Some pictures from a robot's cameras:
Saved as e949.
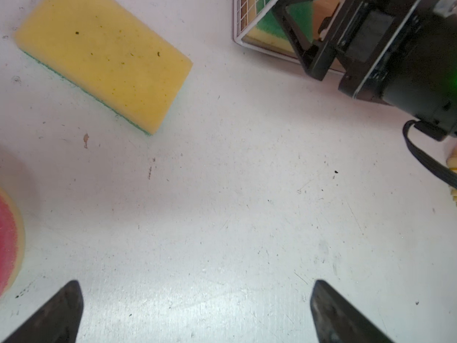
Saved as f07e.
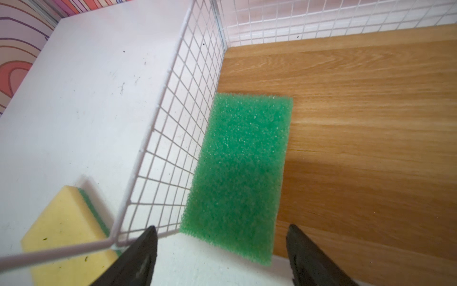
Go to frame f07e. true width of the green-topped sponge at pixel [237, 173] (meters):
0.07
